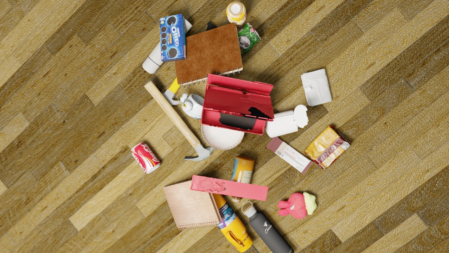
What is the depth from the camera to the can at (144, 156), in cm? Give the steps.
Edges: (135, 145), (154, 170)
Actual span across the line of sight ≈ 11.2 cm
Span in pixels = √((154 − 135)² + (170 − 145)²) = 31 px
Focal length ≈ 320 px
Distance from the camera = focal length × actual span / span in pixels = 320 × 11.2 / 31 = 115.6 cm
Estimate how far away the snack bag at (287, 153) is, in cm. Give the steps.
Edges: (270, 140), (308, 168)
Actual span across the line of sight ≈ 16.1 cm
Span in pixels = √((308 − 270)² + (168 − 140)²) = 47 px
Distance from the camera = focal length × actual span / span in pixels = 320 × 16.1 / 47 = 109.6 cm
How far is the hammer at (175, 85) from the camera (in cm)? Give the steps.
Edges: (216, 27), (168, 102)
Actual span across the line of sight ≈ 31.2 cm
Span in pixels = √((216 − 168)² + (102 − 27)²) = 89 px
Distance from the camera = focal length × actual span / span in pixels = 320 × 31.2 / 89 = 112.2 cm
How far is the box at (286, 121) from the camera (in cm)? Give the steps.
Edges: (265, 130), (306, 114)
Actual span across the line of sight ≈ 14.3 cm
Span in pixels = √((306 − 265)² + (130 − 114)²) = 44 px
Distance from the camera = focal length × actual span / span in pixels = 320 × 14.3 / 44 = 104.0 cm
